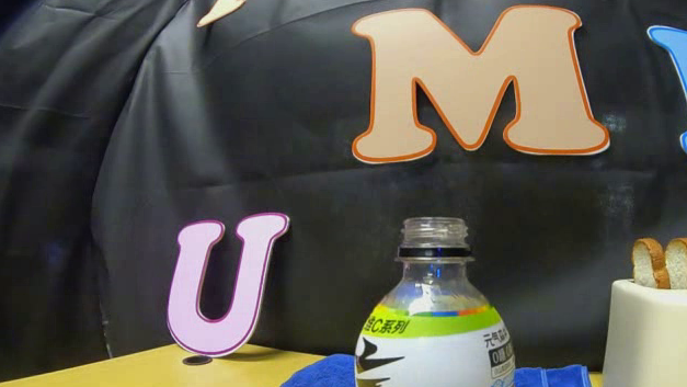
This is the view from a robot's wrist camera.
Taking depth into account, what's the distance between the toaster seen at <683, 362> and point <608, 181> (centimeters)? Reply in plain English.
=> Point <608, 181> lies at a distance from the toaster seen at <683, 362> of about 31.4 cm.
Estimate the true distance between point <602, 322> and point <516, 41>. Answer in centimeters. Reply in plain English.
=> The vector from point <602, 322> to point <516, 41> has a length of 51.3 cm.
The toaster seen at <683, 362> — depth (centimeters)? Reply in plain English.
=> From where the picture was taken, the toaster seen at <683, 362> is about 13.6 cm away.
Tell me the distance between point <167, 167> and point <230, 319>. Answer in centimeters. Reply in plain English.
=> Point <230, 319> lies at a distance from point <167, 167> of about 46.0 cm.
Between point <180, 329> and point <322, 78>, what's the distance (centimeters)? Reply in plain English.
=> Measured point to point, point <180, 329> and point <322, 78> are 62.2 cm apart.
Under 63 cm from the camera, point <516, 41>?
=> yes
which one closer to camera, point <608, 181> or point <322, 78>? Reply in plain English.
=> Looking at point <608, 181> and point <322, 78>, the camera sits closer to point <608, 181>.
